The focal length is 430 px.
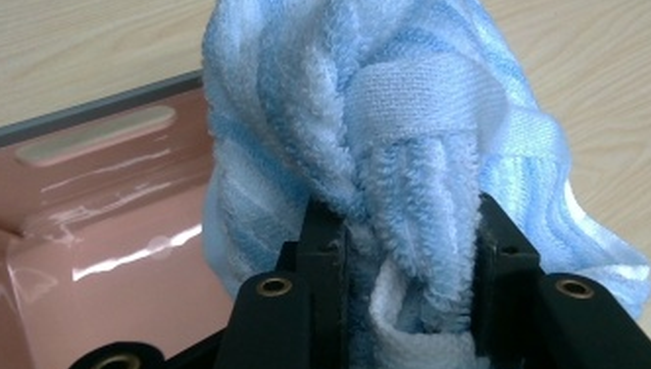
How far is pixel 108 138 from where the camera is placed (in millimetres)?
265

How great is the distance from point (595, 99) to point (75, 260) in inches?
17.35

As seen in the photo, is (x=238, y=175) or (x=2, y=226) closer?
(x=238, y=175)

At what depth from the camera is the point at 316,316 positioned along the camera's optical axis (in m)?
0.08

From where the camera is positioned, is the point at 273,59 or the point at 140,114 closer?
the point at 273,59

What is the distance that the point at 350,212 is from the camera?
87 millimetres

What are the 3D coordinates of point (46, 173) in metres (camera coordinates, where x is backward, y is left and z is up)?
(-0.262, 0.163, 0.006)

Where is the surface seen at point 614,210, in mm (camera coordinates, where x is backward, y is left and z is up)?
(-337, -243, -22)

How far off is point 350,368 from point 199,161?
10.06 inches

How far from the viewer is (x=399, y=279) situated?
81 mm

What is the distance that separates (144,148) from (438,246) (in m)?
0.25

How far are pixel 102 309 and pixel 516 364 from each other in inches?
10.86

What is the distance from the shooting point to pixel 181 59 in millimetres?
351

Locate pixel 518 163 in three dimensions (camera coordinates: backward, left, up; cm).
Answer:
(-9.9, -4.7, 0.5)

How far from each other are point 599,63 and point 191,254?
1.315 ft

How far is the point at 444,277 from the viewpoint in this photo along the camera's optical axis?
0.08 metres

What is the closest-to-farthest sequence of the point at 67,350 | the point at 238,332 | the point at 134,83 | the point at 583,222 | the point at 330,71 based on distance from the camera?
the point at 238,332, the point at 330,71, the point at 583,222, the point at 67,350, the point at 134,83

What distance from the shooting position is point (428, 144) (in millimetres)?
77

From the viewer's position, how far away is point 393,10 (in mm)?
88

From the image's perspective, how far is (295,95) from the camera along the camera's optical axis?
0.279ft

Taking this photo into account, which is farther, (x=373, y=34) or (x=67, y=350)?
(x=67, y=350)

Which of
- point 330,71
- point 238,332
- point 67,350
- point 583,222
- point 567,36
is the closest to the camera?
point 238,332
